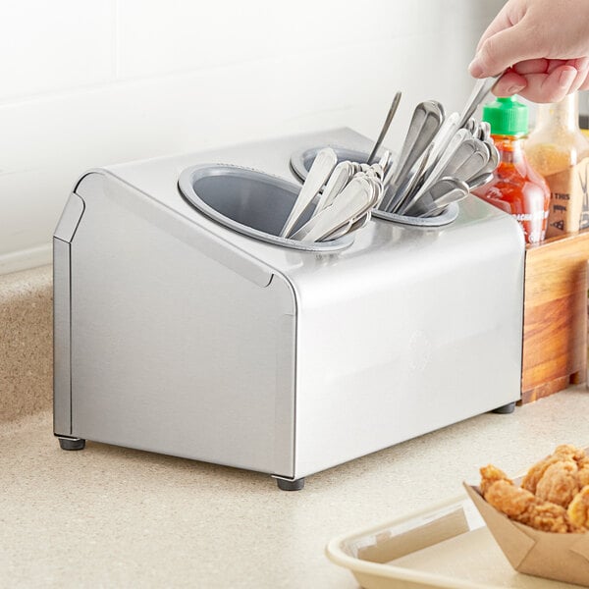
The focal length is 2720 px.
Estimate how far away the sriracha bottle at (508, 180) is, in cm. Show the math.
Edge pixels: (490, 102), (528, 245)
Actual span across the line of sight ≈ 12.0 cm
Apparent span = sqrt((528 - 490)^2 + (245 - 102)^2) = 148 px
Depth = focal length * actual span / apparent span = 2720 * 12.0 / 148 = 220.5 cm
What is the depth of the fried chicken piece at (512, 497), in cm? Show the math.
Edge pixels: (488, 486), (530, 509)
Actual span across the line of sight ≈ 3.2 cm
Apparent span = sqrt((530 - 488)^2 + (509 - 486)^2) = 48 px
Depth = focal length * actual span / apparent span = 2720 * 3.2 / 48 = 181.3 cm
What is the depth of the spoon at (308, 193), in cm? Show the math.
Edge pixels: (331, 149), (287, 237)
Actual span across the line of sight ≈ 7.5 cm
Apparent span = sqrt((331 - 287)^2 + (237 - 149)^2) = 98 px
Depth = focal length * actual span / apparent span = 2720 * 7.5 / 98 = 208.2 cm
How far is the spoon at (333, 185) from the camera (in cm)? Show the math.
Edge pixels: (350, 161), (314, 216)
Actual span across the line of sight ≈ 4.9 cm
Apparent span = sqrt((350 - 314)^2 + (216 - 161)^2) = 66 px
Depth = focal length * actual span / apparent span = 2720 * 4.9 / 66 = 201.9 cm
